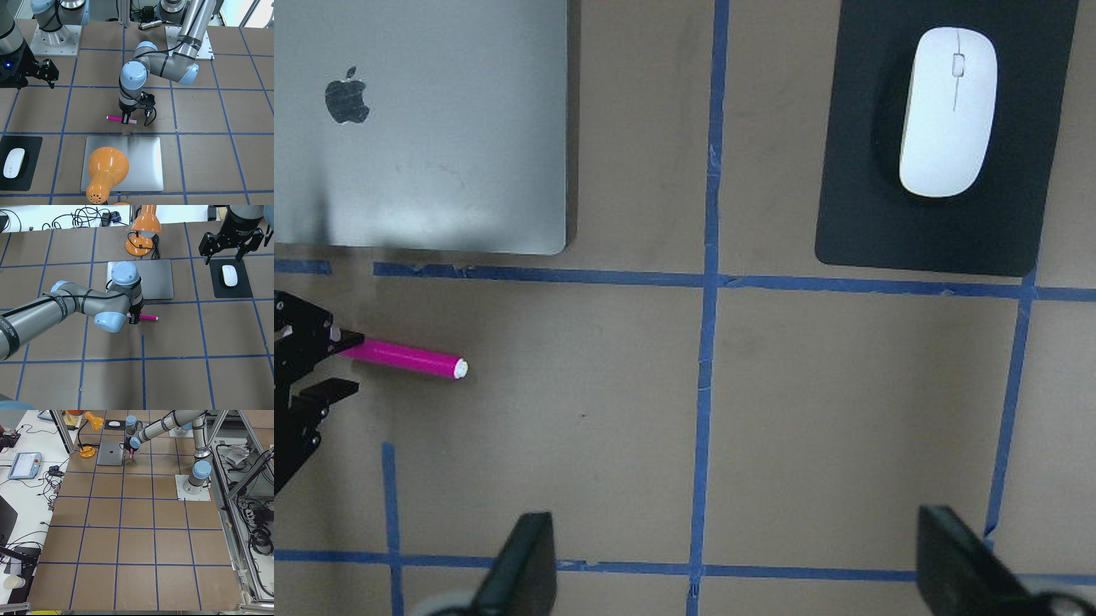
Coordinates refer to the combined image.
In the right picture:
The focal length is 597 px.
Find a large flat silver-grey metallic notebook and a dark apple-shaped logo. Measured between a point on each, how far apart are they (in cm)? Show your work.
Large flat silver-grey metallic notebook: pixel (440, 143), depth ≈ 42.0 cm
Dark apple-shaped logo: pixel (348, 100), depth ≈ 41.3 cm
Gap in the image plane ≈ 6.8 cm
Depth gap = 42.0 − 41.3 = 0.7 cm
Distance = √(gap in the image plane² + depth gap²) = √(6.8² + 0.7²) = 6.8 cm
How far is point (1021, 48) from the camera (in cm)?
41.4
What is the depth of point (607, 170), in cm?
42.8
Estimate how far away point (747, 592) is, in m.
0.494
